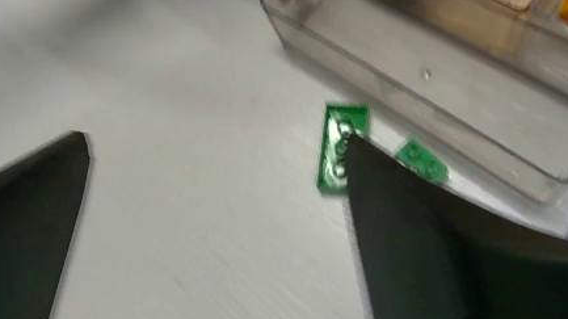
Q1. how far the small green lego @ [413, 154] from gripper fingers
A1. 23cm

